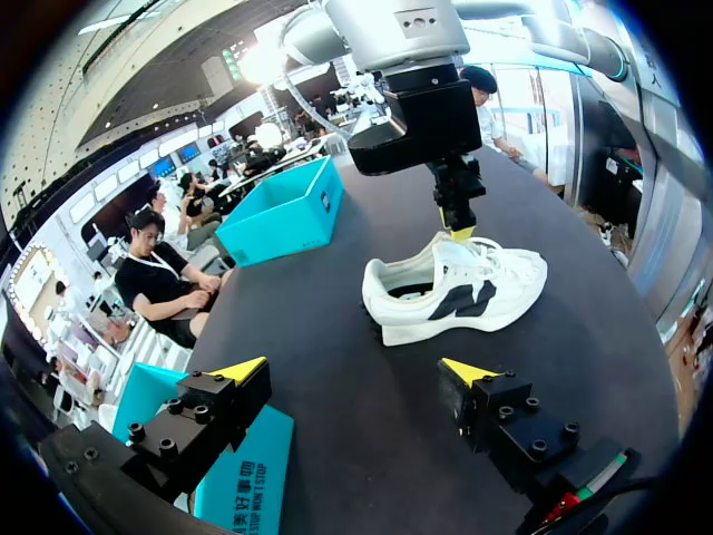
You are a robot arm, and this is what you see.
[request] Which is farther away in this picture, the spot at 411,172 or the spot at 531,368?
[reply] Between the spot at 411,172 and the spot at 531,368, the greater distance from the camera belongs to the spot at 411,172.
[request] How far do you reckon the spot at 400,405 is from the spot at 531,368, in cm?
[reply] The distance of the spot at 400,405 from the spot at 531,368 is about 18.4 cm.
[request] From the camera, how far is the spot at 553,214, in cm?
[reply] From the viewpoint of this photo, the spot at 553,214 is 39.9 cm away.
[request] What is the depth value of the spot at 400,405, in cm?
[reply] Relative to the camera, the spot at 400,405 sits at a depth of 26.3 cm.
